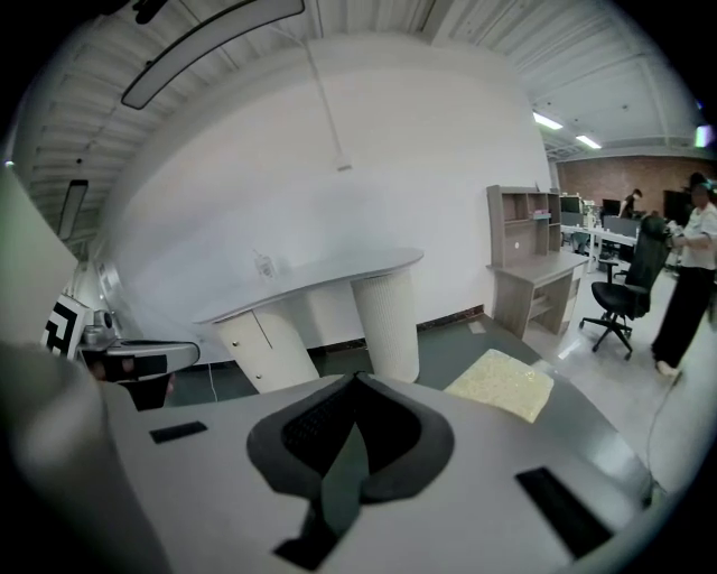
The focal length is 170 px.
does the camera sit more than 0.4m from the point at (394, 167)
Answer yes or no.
yes
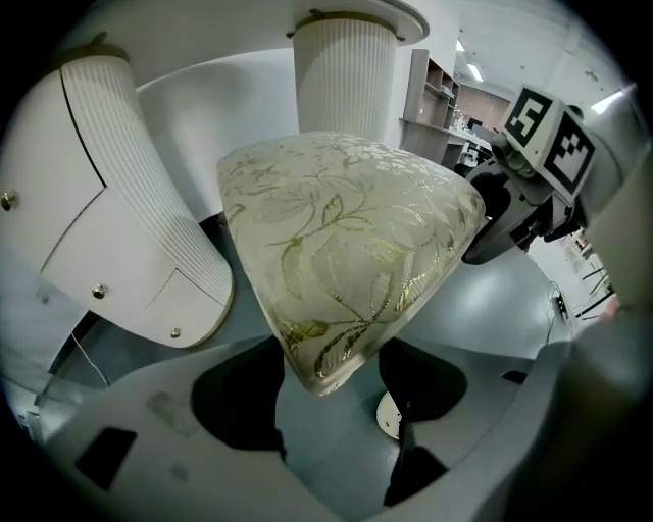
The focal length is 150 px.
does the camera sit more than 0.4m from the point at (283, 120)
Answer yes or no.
yes
